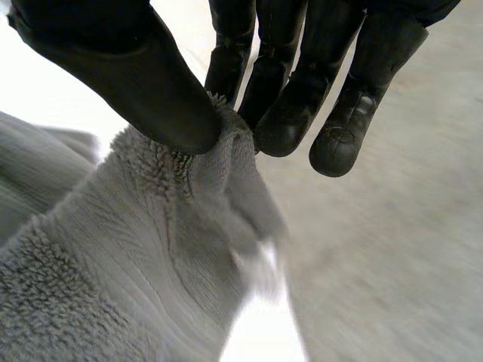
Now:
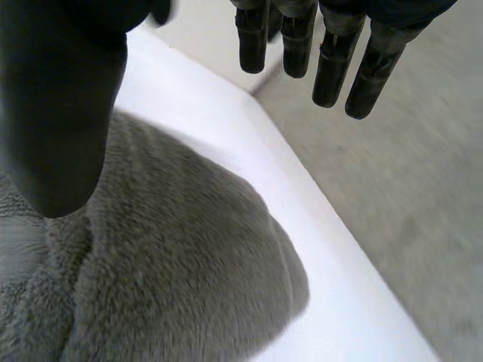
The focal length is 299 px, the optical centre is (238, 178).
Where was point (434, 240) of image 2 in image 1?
[343, 272]
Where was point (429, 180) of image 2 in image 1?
[355, 214]
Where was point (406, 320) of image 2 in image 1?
[297, 344]
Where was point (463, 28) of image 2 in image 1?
[424, 77]
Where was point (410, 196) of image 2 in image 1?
[335, 225]
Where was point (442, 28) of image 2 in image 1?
[407, 71]
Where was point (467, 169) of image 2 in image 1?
[391, 212]
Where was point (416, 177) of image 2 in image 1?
[345, 208]
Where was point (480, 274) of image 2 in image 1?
[373, 314]
